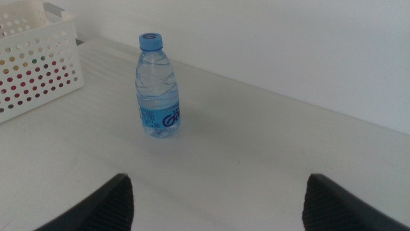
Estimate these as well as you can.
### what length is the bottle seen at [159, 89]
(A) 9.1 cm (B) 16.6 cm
(B)

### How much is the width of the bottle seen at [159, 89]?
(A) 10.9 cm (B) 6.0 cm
(B)

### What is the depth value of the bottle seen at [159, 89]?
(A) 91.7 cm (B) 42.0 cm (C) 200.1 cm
(B)

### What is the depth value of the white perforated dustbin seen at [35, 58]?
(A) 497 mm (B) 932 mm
(A)

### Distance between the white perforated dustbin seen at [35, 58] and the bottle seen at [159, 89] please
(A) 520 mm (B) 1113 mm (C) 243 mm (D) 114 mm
(C)

